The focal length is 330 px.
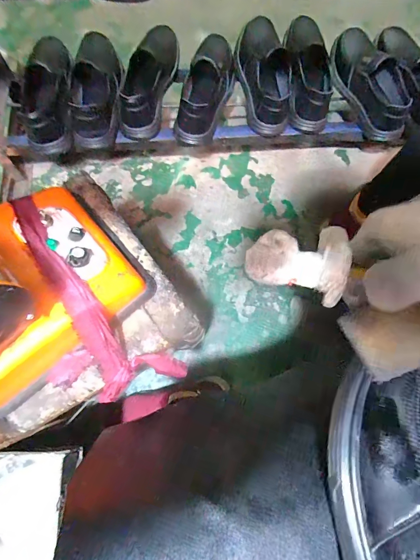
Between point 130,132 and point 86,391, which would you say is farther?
point 130,132

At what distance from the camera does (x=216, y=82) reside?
74.6 centimetres

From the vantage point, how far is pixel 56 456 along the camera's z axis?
1.292ft

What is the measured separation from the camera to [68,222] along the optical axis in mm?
396

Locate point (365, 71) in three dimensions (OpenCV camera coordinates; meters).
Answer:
(0.344, -0.462, 0.735)

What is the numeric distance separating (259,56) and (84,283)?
0.644 meters

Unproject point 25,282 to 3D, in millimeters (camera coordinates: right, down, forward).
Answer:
(-192, 3, 347)

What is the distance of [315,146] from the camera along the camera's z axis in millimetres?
872

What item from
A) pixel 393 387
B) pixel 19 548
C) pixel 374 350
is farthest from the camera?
pixel 19 548

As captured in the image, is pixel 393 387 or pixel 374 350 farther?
pixel 393 387

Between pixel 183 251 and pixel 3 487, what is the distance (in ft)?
1.723

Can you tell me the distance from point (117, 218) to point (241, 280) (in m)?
0.360

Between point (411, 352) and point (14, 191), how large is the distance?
92.7 centimetres

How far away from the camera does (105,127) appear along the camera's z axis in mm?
692

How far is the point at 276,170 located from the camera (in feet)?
2.800

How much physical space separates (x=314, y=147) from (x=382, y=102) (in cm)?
18.4

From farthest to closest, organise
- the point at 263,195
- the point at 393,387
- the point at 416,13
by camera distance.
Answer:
the point at 416,13
the point at 263,195
the point at 393,387

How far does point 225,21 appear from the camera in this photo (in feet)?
3.633

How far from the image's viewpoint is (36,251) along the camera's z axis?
0.359 m

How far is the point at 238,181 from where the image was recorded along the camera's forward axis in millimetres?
844

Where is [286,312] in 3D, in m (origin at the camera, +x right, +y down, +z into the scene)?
(0.168, 0.072, 0.730)

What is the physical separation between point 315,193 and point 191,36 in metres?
0.707

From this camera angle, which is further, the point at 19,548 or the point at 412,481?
the point at 19,548
